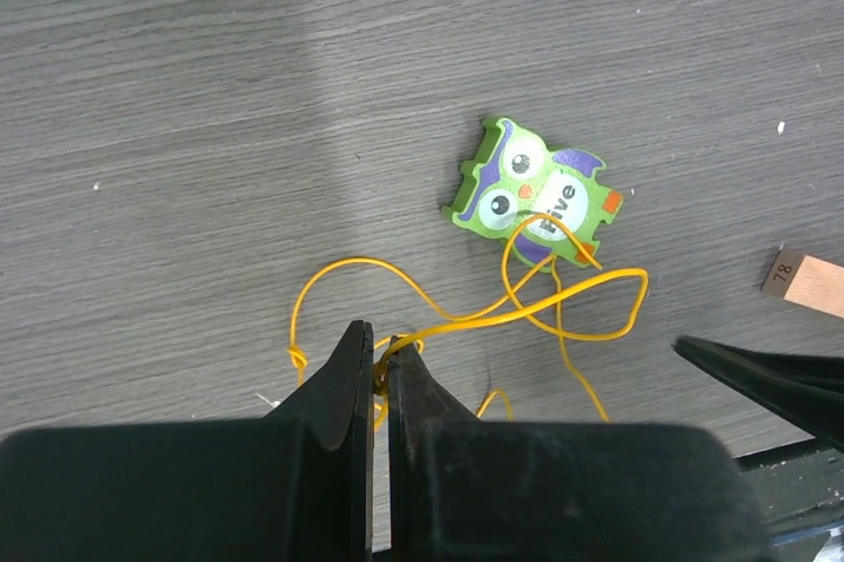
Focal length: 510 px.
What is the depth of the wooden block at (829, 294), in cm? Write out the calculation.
Physical size: about 2.5 cm
Edge pixels: (823, 312), (839, 265)
Size in the image = sqrt((839 - 823)^2 + (312 - 265)^2) = 50 px
Depth = focal length * physical size / size in the image = 510 * 2.5 / 50 = 25.5 cm
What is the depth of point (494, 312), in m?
0.250
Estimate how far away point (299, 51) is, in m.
0.204
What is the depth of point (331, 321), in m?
0.239
